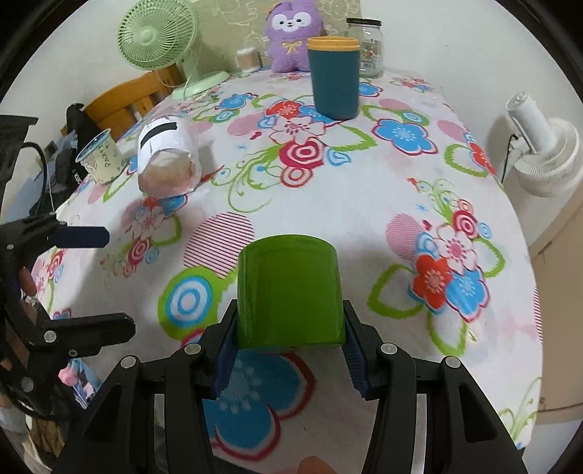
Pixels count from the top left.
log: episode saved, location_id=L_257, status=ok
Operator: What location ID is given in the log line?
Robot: The location ID is L_257.
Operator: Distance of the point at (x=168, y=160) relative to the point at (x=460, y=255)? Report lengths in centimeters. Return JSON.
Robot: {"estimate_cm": 24.9}
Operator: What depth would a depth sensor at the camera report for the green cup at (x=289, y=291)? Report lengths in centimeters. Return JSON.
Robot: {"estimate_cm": 8.5}
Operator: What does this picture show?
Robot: A black gripper holds a green, cup-like object above a table covered with a colourful flowered cloth.
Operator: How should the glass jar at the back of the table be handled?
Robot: Gently, with a steady grip, since glass can break.
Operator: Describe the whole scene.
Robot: A table with a bright floral cloth fills most of the view, with a black gripper holding a green object over it. Towards the back are a green fan, a purple plush toy, a glass jar and a dark cup with an orange-brown rim. Another black robotic arm or gripper part is on the left, and a white fan is on the right.
